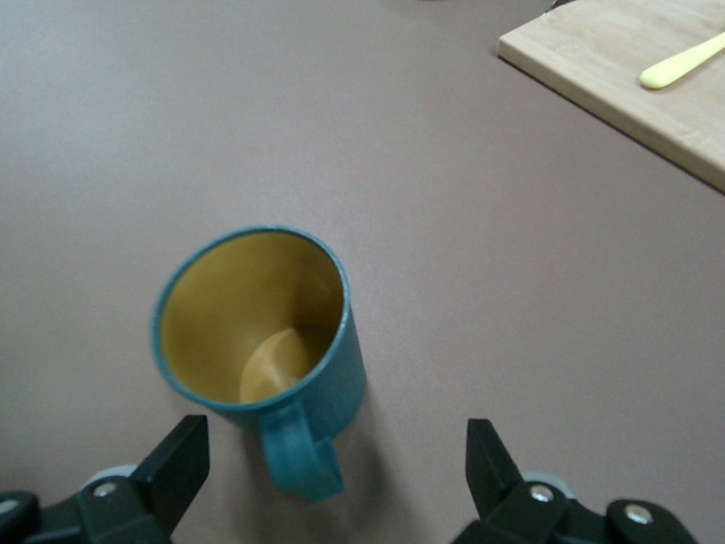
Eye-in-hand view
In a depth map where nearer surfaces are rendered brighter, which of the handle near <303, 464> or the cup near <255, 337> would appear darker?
the cup

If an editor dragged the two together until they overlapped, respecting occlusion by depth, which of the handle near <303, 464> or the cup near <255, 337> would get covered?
the cup

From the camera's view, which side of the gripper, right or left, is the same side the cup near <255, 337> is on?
left

